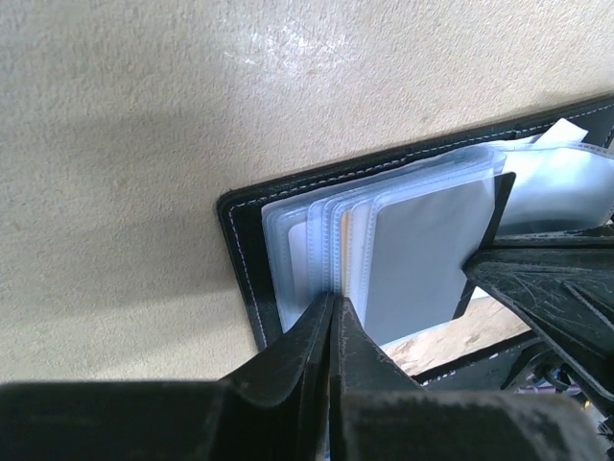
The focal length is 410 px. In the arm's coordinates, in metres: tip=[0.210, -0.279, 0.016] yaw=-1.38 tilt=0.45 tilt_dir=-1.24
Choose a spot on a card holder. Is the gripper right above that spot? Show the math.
Card holder: at (598, 114)
Spot straight below the gripper: (318, 274)
Offset right in the picture ≈ 0.116 m
Offset up in the picture ≈ 0.045 m
Picture right, in the arm's axes = (cos(yaw), sin(yaw)) = (cos(-1.38), sin(-1.38)) = (0.190, -0.982)
Picture up, in the arm's axes = (-sin(yaw), cos(yaw)) = (0.982, 0.190)
Move = offset right * picture right + offset up * picture up = 0.116 * (0.190, -0.982) + 0.045 * (0.982, 0.190) = (0.066, -0.105) m
Target = tip + move = (0.210, -0.279) + (0.066, -0.105) = (0.276, -0.384) m
Length of the move = sqrt(0.066^2 + (-0.105)^2) = 0.124 m
Lined up (within 0.02 m)? 0.124 >= 0.02, so no
